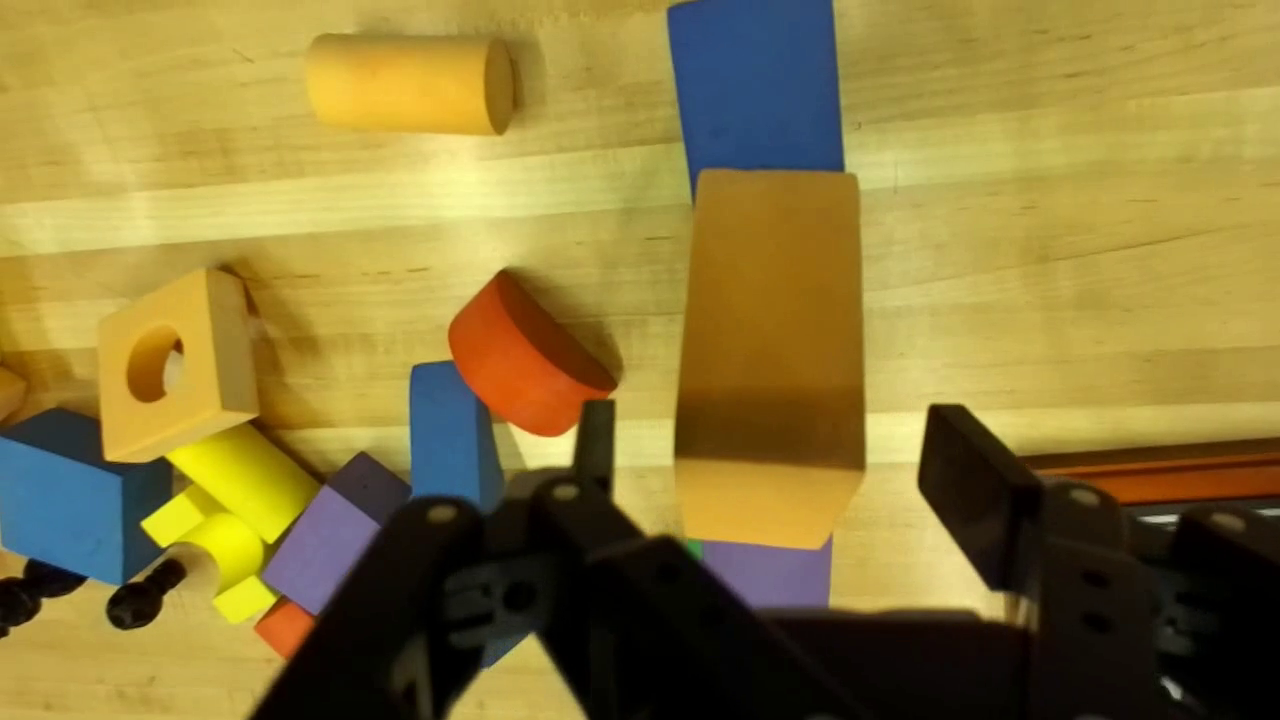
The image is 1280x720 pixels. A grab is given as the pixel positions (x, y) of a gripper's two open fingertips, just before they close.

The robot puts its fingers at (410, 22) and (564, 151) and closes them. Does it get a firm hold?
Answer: No

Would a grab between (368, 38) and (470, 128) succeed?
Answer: No

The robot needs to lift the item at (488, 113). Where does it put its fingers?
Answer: [[419, 10], [430, 154]]

